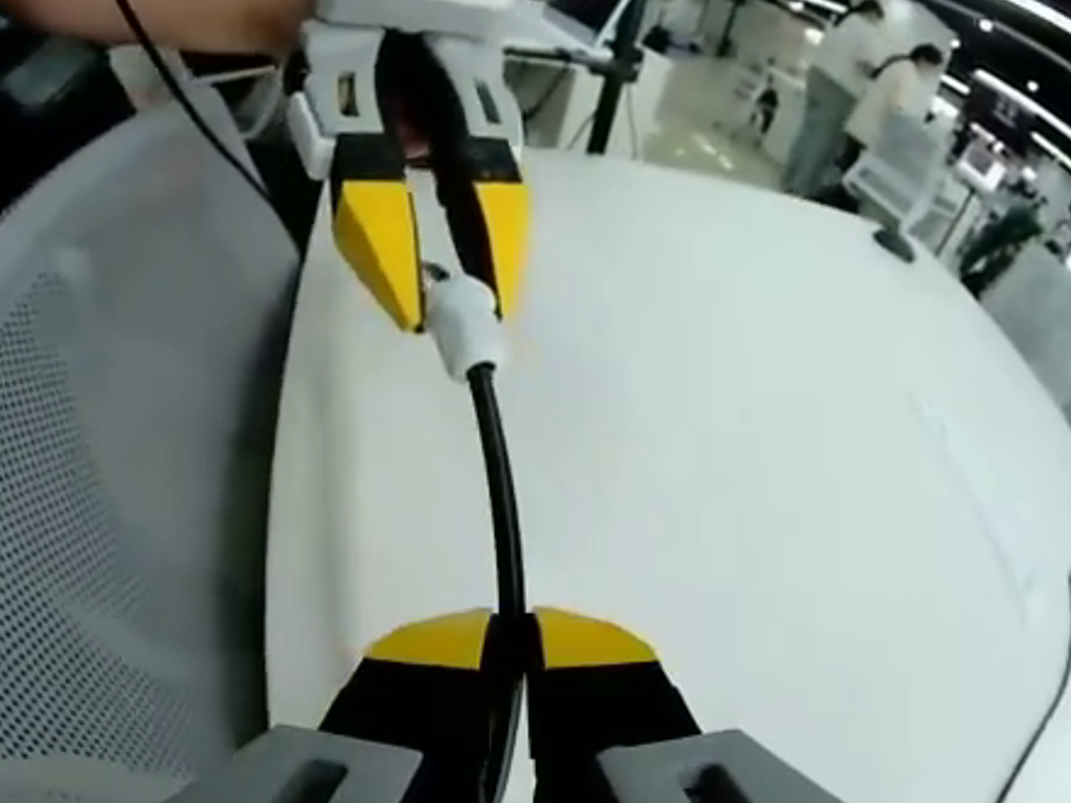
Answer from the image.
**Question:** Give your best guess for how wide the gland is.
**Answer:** 19 mm

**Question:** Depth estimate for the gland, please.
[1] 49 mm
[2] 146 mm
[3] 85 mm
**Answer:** 2

